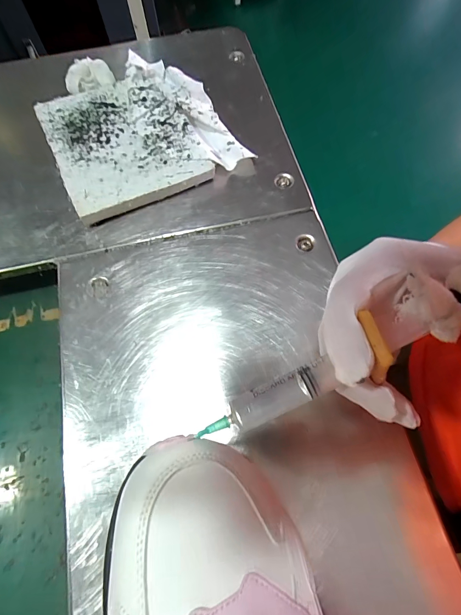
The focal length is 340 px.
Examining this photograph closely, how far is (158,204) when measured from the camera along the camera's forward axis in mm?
315

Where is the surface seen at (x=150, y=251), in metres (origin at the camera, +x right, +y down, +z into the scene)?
(-0.070, -0.049, 0.296)

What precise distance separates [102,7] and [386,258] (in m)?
1.364

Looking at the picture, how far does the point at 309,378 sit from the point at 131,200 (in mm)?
226

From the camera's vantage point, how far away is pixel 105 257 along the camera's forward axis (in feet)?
0.968

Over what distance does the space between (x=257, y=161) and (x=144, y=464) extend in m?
0.283

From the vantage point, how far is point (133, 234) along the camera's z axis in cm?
30.4

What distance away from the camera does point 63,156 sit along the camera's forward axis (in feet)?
1.047

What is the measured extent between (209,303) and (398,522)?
398 millimetres

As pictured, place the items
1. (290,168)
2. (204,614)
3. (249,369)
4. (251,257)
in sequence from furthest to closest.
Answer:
(290,168) → (251,257) → (249,369) → (204,614)

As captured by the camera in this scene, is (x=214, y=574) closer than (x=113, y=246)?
Yes

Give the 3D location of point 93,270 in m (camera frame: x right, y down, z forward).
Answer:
(-0.118, -0.031, 0.290)

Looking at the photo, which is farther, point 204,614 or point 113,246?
point 113,246

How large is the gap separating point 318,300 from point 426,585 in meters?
0.373

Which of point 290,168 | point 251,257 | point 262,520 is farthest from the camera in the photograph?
point 290,168

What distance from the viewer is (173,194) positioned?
31.5 cm

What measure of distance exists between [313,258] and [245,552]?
0.214 meters

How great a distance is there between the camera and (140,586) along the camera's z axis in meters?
0.132

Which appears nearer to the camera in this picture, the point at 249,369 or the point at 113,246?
the point at 249,369

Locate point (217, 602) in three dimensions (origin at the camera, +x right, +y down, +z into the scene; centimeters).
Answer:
(-0.5, 11.4, 13.1)

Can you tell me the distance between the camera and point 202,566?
137mm

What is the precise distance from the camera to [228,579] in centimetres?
13.9

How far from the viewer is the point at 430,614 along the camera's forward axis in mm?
364
